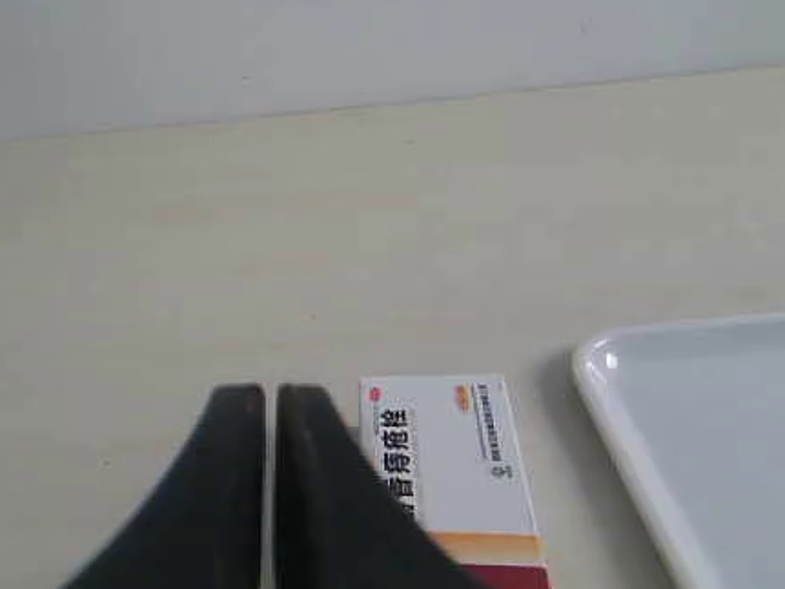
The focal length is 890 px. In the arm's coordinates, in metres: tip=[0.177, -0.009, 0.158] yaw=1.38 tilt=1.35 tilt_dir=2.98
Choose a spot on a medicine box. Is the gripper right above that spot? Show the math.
Medicine box: pixel (454, 495)
Spot straight below the gripper: below the picture
Error right in the picture ≈ 0.047 m
Error up in the picture ≈ 0.141 m
Picture right, in the arm's axes = (cos(yaw), sin(yaw)) = (cos(1.38), sin(1.38)) = (0.190, 0.982)
Picture up, in the arm's axes = (-sin(yaw), cos(yaw)) = (-0.982, 0.190)
Move = error right × picture right + error up × picture up = 0.047 × (0.190, 0.982) + 0.141 × (-0.982, 0.190) = (-0.130, 0.073) m
New position = tip + move = (0.177, -0.009) + (-0.130, 0.073) = (0.047, 0.064) m
Distance to move = √((-0.130)² + 0.073²) = 0.149 m
Lined up (within 0.02 m)? 0.149 ≥ 0.02, so no
